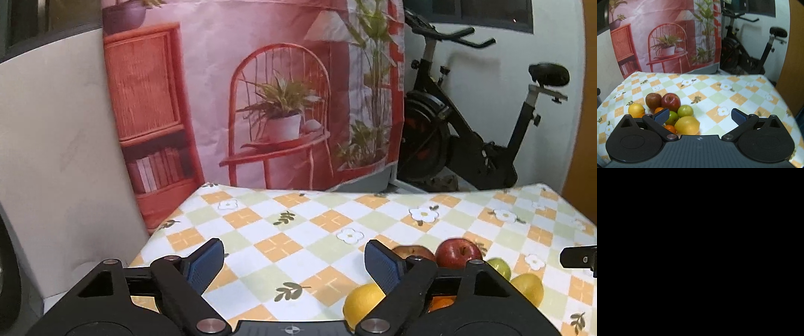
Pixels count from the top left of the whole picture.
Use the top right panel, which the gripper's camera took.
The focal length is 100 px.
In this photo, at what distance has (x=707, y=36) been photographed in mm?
1060

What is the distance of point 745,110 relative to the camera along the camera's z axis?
0.30 meters

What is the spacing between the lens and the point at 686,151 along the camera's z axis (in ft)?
0.14

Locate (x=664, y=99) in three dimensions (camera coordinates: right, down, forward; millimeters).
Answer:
(-111, 44, 292)

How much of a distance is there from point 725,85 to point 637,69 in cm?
81.0

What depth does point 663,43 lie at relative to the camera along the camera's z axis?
2.710 ft

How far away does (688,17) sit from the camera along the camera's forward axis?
0.82 metres

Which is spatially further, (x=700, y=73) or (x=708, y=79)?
(x=700, y=73)

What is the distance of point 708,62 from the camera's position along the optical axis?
1256mm

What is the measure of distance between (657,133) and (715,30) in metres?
1.27

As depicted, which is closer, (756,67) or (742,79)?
(742,79)

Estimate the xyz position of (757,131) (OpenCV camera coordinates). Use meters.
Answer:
(0.042, 0.033, 0.055)

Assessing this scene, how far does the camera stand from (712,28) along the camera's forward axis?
1.04 m

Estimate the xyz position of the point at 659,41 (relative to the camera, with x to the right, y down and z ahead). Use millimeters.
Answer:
(-386, -411, 795)

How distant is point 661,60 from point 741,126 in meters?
0.98

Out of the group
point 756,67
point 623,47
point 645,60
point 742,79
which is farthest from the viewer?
point 756,67

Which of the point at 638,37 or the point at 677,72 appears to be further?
the point at 677,72

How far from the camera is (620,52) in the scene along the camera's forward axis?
60.8 cm

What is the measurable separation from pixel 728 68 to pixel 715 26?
2.112ft

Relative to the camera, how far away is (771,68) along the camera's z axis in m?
1.04

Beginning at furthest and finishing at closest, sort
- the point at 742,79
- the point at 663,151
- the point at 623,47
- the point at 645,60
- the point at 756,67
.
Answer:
the point at 756,67
the point at 645,60
the point at 623,47
the point at 742,79
the point at 663,151

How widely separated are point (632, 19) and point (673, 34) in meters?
0.45

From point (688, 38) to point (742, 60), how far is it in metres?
0.74
